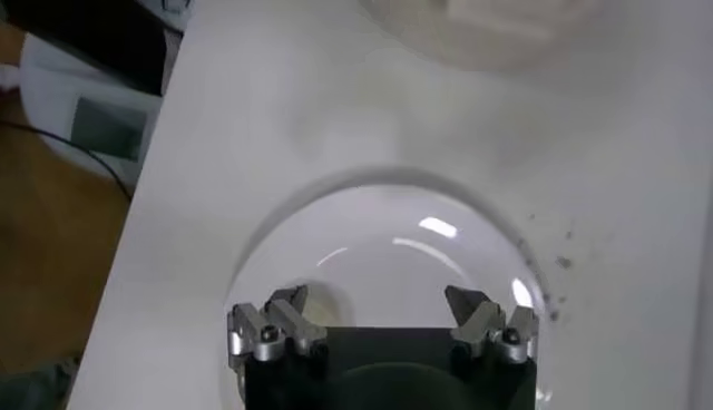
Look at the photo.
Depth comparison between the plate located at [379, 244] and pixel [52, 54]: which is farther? pixel [52, 54]
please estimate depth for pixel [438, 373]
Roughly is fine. about 0.13 meters
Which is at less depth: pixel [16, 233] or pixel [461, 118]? pixel [461, 118]
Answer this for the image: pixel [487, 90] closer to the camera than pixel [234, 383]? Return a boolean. false
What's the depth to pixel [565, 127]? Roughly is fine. about 0.39 meters
